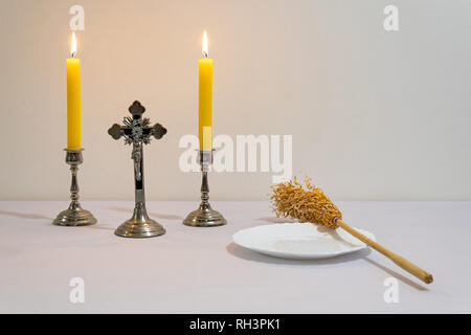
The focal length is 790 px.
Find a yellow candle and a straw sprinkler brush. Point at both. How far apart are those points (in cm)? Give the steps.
Yellow candle: at (205, 99), depth ≈ 115.4 cm
Straw sprinkler brush: at (327, 217), depth ≈ 107.1 cm
Offset in the image plane ≈ 23.7 cm
Depth offset = 115.4 - 107.1 = 8.3 cm
Total distance = sqrt(offset in the image plane^2 + depth offset^2) = sqrt(23.7^2 + 8.3^2) = 25.1 cm
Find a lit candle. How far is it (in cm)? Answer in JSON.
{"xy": [73, 98], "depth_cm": 117.1}
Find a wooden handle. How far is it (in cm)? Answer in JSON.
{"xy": [389, 254], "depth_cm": 92.4}
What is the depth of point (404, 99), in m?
1.413
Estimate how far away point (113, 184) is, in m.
1.433
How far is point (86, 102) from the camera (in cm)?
141.9
